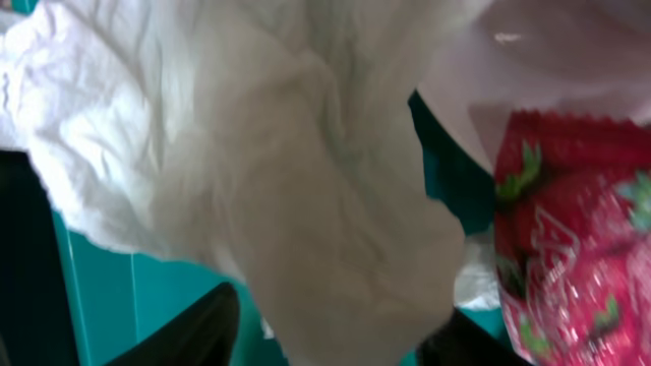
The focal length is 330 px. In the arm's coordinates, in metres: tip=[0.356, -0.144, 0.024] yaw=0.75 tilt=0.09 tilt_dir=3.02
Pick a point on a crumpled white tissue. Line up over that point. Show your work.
Crumpled white tissue: pixel (304, 203)
Spot straight below the gripper: (323, 300)
Offset right in the picture ≈ -0.005 m
Offset up in the picture ≈ 0.029 m
Picture right, in the arm's axes = (cos(yaw), sin(yaw)) = (cos(0.75), sin(0.75)) = (0.732, 0.682)
Picture up, in the arm's axes = (-sin(yaw), cos(yaw)) = (-0.682, 0.732)
Move = offset right * picture right + offset up * picture up = -0.005 * (0.732, 0.682) + 0.029 * (-0.682, 0.732) = (-0.023, 0.018) m
Goal = tip + move = (0.356, -0.144) + (-0.023, 0.018) = (0.333, -0.126) m
Distance to move = sqrt((-0.023)^2 + 0.018^2) = 0.029 m
Lined up to begin with (within 0.02 m)? 0.029 >= 0.02, so no
